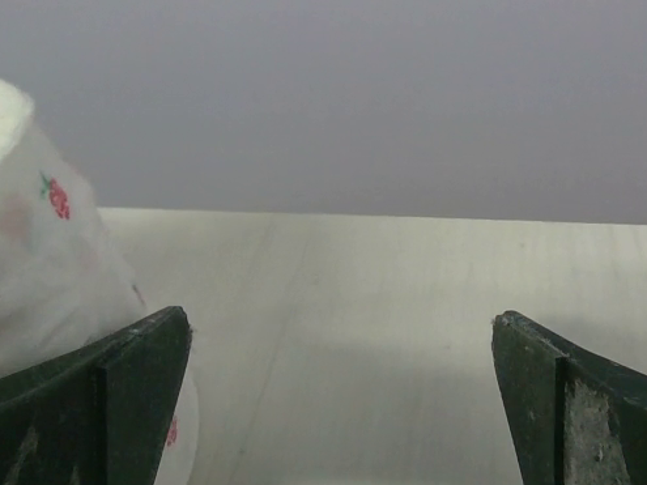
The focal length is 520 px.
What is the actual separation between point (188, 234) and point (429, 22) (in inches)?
6.82

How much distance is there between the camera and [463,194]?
356 millimetres

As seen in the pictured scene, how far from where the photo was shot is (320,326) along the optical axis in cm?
20.1

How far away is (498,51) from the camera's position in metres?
0.283

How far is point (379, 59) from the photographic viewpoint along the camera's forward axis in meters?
0.305

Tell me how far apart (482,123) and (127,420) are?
273mm

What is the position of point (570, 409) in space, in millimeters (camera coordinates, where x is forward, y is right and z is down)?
(96, 48, 33)

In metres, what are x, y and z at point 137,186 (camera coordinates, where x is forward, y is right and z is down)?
(0.428, -0.149, -0.045)

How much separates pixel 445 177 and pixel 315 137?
0.304 ft

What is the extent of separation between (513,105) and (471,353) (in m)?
0.183

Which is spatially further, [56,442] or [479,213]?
[479,213]

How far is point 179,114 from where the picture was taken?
36.8cm

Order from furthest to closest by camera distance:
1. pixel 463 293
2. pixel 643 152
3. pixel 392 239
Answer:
pixel 643 152 → pixel 392 239 → pixel 463 293

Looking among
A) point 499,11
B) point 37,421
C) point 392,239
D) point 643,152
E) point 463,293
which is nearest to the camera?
point 37,421

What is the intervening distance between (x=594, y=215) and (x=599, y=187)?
0.080ft

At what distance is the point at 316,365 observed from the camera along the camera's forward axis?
0.189 meters

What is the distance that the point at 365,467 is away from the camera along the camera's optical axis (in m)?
0.158

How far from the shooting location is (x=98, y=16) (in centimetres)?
33.2

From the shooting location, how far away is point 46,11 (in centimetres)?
33.8

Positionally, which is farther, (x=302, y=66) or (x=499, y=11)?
(x=302, y=66)

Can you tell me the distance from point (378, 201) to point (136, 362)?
0.285 m

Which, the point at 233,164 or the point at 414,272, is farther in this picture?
the point at 233,164

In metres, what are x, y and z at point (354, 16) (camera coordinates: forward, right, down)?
(0.292, 0.018, -0.127)
